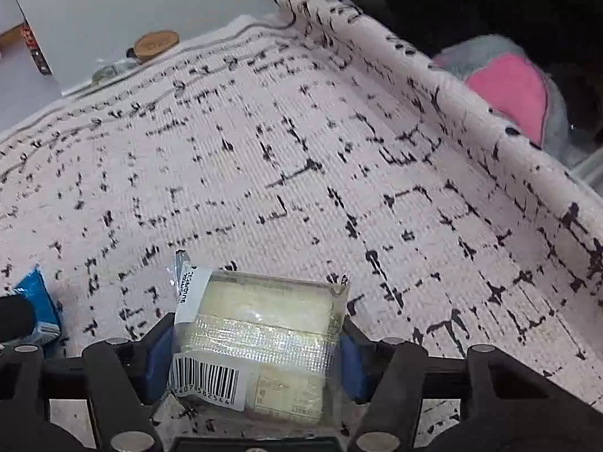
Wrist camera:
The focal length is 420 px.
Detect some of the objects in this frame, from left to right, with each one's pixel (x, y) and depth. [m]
blue snack packet: [47, 329], 0.187 m
brown wooden lid: [151, 45], 1.128 m

